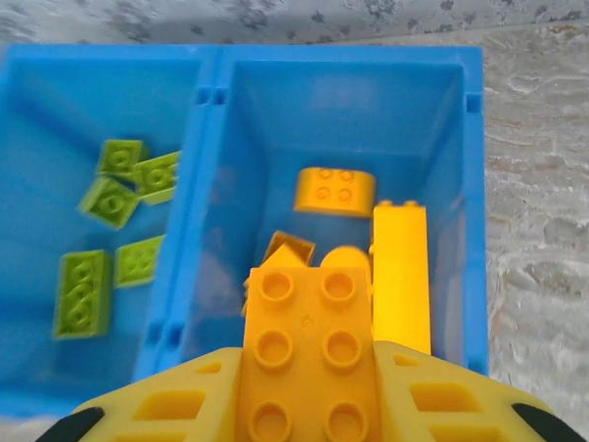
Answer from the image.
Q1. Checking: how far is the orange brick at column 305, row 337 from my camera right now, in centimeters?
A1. 8.4 cm.

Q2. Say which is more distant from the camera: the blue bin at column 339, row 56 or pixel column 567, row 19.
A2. Pixel column 567, row 19.

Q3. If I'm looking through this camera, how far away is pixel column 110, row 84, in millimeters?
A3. 265 mm.

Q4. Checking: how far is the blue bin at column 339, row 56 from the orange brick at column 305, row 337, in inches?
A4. 7.2 in.

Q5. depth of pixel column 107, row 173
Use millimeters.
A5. 317 mm.

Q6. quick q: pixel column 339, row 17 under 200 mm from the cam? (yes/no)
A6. No.

